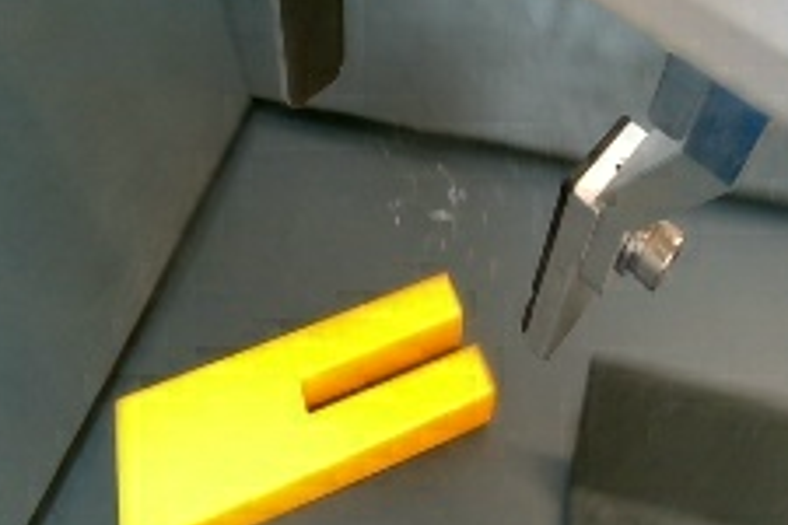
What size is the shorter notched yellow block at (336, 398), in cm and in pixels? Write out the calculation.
Actual size ≈ 14.8 cm
Edges: (121, 491), (456, 347)
Apparent size = √((456 − 121)² + (491 − 347)²) = 365 px
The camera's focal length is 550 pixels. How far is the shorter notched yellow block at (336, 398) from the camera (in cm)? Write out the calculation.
Depth = focal length × actual size ÷ apparent size = 550 × 14.8 ÷ 365 = 22.3 cm
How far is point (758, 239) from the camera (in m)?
0.288
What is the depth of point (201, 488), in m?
0.209
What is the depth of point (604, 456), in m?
0.214
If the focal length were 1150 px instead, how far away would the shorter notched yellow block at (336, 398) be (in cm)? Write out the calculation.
Depth = focal length × actual size ÷ apparent size = 1150 × 14.8 ÷ 365 = 46.6 cm
